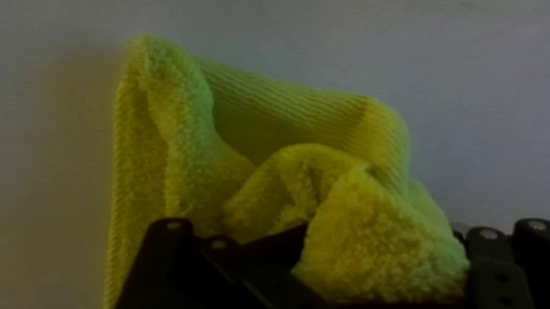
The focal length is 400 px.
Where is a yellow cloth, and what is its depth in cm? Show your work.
Position in the image: (256, 155)
Opposite edges: (114, 173), (408, 165)
Apparent span = sqrt((408 - 114)**2 + (173 - 165)**2) = 294 px
Actual span ~ 9.8 cm
Depth = focal length * actual span / apparent span = 400 * 9.8 / 294 = 13.3 cm
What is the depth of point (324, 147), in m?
0.130
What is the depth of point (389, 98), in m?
0.151
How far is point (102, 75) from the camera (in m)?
0.145
